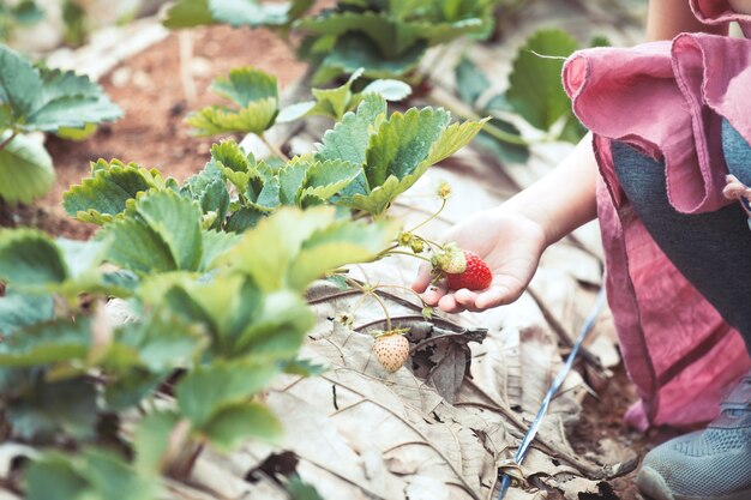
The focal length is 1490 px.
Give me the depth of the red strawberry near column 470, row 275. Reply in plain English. The photo places the red strawberry near column 470, row 275 at a depth of 1154 millimetres.
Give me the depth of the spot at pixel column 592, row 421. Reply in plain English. The photo places the spot at pixel column 592, row 421 at a depth of 1415 millimetres.
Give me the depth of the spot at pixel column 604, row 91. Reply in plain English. The photo places the spot at pixel column 604, row 91 at a depth of 1189 millimetres.
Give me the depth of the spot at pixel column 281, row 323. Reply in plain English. The photo places the spot at pixel column 281, row 323 at a depth of 917 millimetres.
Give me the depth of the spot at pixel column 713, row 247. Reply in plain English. The photo places the spot at pixel column 713, row 247 at a depth of 1221 millimetres.
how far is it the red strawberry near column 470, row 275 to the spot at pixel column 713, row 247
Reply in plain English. The real-world distance between the red strawberry near column 470, row 275 and the spot at pixel column 713, row 247 is approximately 215 millimetres.
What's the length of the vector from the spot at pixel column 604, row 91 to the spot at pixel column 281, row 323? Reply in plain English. In the real scene, the spot at pixel column 604, row 91 and the spot at pixel column 281, row 323 are separated by 401 millimetres, point to point.
